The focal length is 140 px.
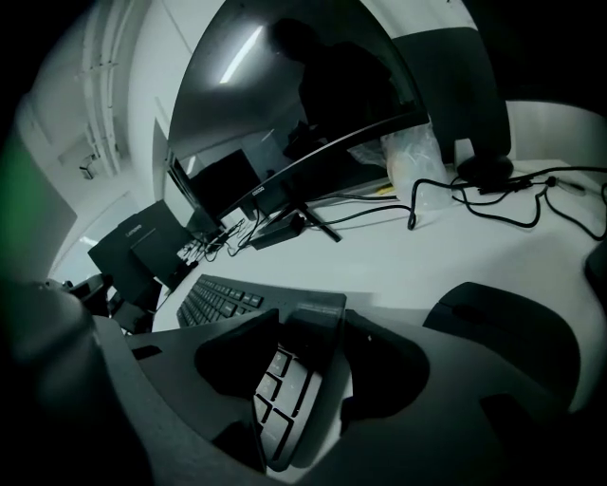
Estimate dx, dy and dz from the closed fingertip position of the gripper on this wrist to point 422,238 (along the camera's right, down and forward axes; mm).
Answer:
(127, -56, 23)

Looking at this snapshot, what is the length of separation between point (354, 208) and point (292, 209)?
0.592 feet

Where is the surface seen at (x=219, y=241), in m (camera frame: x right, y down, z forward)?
(-0.457, 0.000, 0.653)

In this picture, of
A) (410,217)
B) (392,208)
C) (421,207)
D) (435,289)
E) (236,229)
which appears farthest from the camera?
(236,229)

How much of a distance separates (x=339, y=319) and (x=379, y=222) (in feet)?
0.481

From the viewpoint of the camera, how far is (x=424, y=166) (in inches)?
5.29

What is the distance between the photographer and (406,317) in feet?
0.283

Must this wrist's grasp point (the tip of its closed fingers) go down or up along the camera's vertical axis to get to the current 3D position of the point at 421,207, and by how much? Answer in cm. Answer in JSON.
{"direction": "up", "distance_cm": 9.7}

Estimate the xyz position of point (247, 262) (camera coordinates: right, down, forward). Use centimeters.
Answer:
(-14.5, 4.8, 31.2)

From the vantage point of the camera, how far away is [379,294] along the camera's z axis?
114mm

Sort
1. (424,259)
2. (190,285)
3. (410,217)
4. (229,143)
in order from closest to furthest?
(424,259), (410,217), (229,143), (190,285)

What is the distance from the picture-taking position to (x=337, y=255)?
0.182m

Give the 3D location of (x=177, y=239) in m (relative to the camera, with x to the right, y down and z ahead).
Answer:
(-0.812, -0.011, 0.695)

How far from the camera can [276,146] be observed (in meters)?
0.204

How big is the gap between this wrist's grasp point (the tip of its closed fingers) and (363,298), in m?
0.057

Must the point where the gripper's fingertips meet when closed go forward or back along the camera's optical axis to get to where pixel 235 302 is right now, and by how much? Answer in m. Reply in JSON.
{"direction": "forward", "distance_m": 0.032}

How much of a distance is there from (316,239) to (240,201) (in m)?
0.243

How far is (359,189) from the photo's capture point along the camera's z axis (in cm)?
29.8

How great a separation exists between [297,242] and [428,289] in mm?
210

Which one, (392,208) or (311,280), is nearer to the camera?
(311,280)

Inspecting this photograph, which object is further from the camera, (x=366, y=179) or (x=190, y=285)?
(x=190, y=285)

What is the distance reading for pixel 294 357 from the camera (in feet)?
0.277

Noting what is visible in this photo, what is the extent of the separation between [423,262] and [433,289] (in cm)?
3.0

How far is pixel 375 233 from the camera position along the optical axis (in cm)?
17.5

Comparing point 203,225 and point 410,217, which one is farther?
point 203,225

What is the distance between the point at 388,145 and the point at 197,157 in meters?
0.451

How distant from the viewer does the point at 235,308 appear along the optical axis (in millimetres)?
134
